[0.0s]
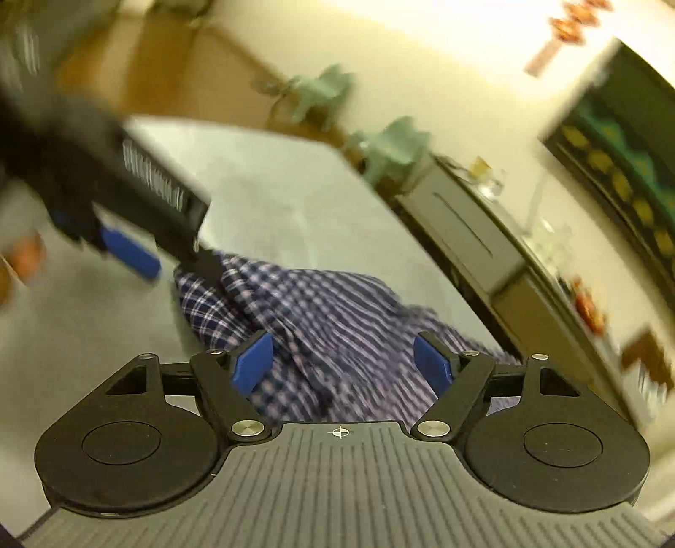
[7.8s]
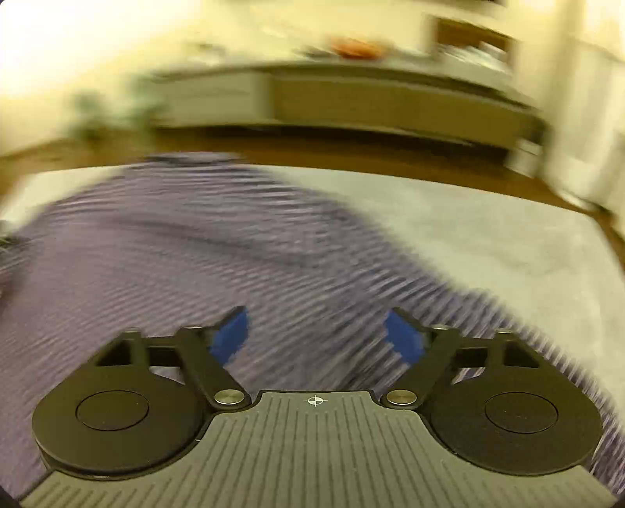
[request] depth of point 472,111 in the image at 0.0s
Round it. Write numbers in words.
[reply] One hundred fifty-five centimetres
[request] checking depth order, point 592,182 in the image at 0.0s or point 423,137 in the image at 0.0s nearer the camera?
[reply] Point 592,182 in the image at 0.0s
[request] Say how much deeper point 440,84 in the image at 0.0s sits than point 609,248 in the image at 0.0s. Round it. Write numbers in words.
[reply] Fifty-one centimetres
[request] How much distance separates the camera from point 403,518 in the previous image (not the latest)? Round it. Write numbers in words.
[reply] Four centimetres
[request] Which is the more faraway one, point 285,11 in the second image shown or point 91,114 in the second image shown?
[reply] Point 91,114 in the second image shown
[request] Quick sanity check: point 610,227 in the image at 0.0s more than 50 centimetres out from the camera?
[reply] Yes
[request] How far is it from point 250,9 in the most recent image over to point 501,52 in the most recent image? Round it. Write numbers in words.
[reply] One hundred twenty-six centimetres
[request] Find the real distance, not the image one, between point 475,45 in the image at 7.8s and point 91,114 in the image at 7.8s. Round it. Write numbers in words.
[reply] Two hundred fifty-five centimetres
